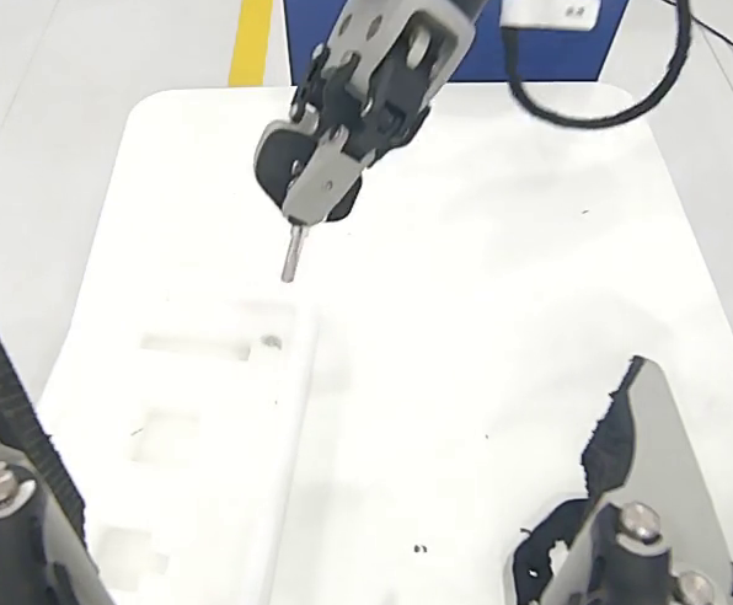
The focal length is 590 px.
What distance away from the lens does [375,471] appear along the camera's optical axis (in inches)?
17.99

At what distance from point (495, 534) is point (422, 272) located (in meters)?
0.245

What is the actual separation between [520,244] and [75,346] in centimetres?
42.0

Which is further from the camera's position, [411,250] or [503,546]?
[411,250]

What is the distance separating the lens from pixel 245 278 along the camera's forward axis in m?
0.558

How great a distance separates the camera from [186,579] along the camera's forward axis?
374mm

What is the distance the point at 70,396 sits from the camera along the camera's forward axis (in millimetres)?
444

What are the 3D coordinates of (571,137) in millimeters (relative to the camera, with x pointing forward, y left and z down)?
(675, -227, -183)

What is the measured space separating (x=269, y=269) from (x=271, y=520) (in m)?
0.251

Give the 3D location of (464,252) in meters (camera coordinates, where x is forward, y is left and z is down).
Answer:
(0.583, -0.094, -0.048)

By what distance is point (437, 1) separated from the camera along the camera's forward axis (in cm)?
25.7

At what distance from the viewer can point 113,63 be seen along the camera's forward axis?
1.681m

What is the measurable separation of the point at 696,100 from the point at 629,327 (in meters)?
1.423

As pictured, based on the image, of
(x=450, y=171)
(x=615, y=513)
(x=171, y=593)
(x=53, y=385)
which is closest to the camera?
(x=615, y=513)

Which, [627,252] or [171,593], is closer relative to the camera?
[171,593]

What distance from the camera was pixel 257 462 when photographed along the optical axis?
0.420m

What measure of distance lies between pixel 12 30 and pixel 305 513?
77.94 inches

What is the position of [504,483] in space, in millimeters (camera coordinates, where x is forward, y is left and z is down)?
(454, -106, 139)

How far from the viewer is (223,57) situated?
170.4cm

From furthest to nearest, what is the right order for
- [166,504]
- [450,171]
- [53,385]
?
[450,171], [53,385], [166,504]

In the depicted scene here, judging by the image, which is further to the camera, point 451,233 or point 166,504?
point 451,233

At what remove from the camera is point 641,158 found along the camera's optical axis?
65.8cm

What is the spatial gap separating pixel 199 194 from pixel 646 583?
59.9 centimetres
